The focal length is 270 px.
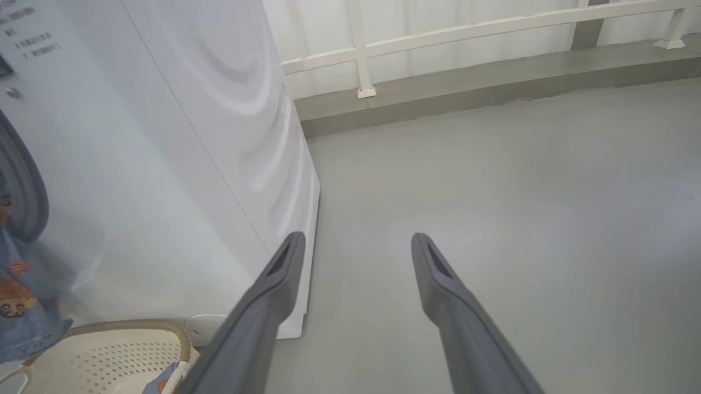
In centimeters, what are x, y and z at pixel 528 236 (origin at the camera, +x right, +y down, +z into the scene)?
(36.9, 3.9, 54.9)

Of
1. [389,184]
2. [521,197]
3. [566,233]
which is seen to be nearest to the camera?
[566,233]

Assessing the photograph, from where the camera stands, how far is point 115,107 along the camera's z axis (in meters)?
0.186

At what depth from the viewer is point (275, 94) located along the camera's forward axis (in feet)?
1.669

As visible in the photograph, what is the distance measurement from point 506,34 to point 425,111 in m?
0.487

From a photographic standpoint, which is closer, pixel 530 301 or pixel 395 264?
pixel 530 301

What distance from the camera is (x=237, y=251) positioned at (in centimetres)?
30.2

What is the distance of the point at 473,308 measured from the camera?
0.074 meters

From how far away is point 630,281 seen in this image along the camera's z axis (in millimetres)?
441

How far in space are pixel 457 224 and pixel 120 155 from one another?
0.587 metres

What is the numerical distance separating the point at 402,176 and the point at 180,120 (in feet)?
2.035

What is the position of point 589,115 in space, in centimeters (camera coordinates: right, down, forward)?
(75.3, -32.1, 81.7)

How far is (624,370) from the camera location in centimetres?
35.6

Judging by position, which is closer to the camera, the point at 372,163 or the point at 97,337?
the point at 97,337

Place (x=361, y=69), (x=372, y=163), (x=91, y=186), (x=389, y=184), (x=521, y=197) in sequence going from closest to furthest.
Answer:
1. (x=91, y=186)
2. (x=521, y=197)
3. (x=389, y=184)
4. (x=372, y=163)
5. (x=361, y=69)

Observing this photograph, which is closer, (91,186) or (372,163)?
(91,186)

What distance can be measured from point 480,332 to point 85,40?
26.2 centimetres

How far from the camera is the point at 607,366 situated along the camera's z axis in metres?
0.365

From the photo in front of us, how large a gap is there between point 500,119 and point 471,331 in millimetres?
1030

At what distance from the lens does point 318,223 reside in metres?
0.698

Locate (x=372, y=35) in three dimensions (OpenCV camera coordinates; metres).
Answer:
(0.084, -0.688, 1.006)

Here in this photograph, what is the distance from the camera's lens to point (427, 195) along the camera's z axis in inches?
27.46

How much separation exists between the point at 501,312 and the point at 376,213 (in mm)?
346
